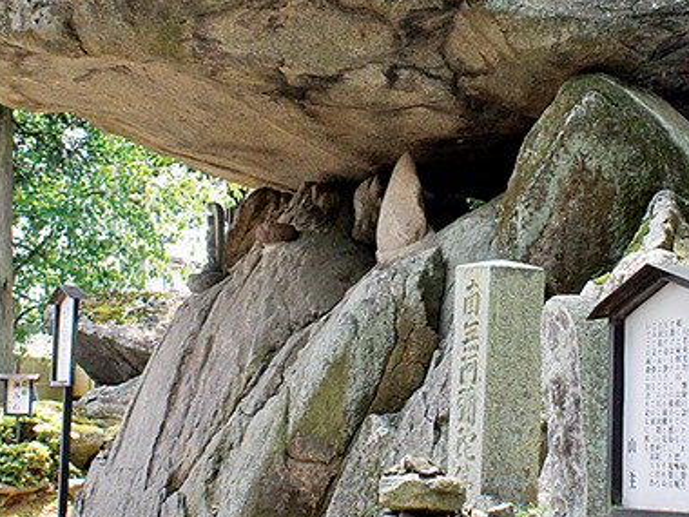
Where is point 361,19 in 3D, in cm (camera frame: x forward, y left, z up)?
(926, -15, 207)

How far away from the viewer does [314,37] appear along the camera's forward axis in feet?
31.1

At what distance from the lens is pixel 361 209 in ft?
39.0

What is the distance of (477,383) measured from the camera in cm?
679

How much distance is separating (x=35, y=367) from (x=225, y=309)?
1379 cm

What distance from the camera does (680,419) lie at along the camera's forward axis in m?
3.55

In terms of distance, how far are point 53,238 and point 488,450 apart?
16.3 m

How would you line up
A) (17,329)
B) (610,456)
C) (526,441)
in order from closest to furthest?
(610,456), (526,441), (17,329)

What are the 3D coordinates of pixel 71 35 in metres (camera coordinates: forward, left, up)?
(9.82, 2.44, 2.01)

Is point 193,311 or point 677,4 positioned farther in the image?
point 193,311

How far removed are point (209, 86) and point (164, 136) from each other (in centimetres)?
180

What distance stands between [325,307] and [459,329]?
163 inches

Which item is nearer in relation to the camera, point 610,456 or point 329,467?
point 610,456

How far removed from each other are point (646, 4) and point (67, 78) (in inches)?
220

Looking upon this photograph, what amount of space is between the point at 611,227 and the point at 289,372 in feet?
11.3

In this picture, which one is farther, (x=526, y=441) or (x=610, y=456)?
(x=526, y=441)

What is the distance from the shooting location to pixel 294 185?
13.1 meters

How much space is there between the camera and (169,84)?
34.4 feet

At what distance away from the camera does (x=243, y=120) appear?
11122 millimetres

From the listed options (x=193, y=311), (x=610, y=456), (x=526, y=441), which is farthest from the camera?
(x=193, y=311)

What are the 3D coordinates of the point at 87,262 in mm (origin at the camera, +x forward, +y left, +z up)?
(21515, 4934, -39)

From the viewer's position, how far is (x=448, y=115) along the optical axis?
10.4 meters

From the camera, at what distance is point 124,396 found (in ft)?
61.8
